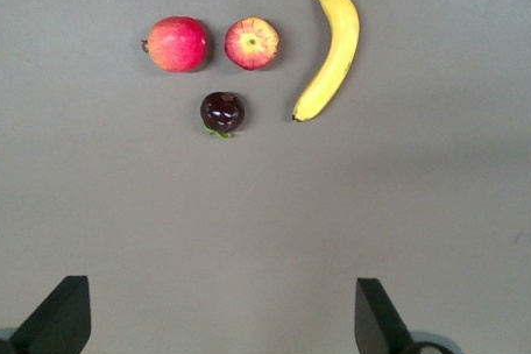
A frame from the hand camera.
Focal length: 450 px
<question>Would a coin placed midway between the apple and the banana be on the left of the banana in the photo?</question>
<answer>yes</answer>
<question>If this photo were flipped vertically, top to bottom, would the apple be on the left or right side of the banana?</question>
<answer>left</answer>
